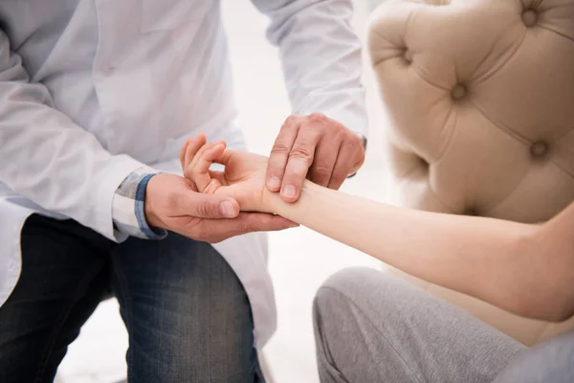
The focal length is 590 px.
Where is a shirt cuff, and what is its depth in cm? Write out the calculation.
Position in the image: (134, 206)
Edge pixels: (132, 172), (137, 236)
Apparent span = √((137 − 132)² + (236 − 172)²) = 64 px
Physical span ≈ 7.5 cm
Distance from the camera = focal length × physical span / apparent span = 590 × 7.5 / 64 = 69.1 cm
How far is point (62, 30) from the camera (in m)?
0.737
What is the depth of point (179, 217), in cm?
66.1
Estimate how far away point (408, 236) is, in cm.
56.7
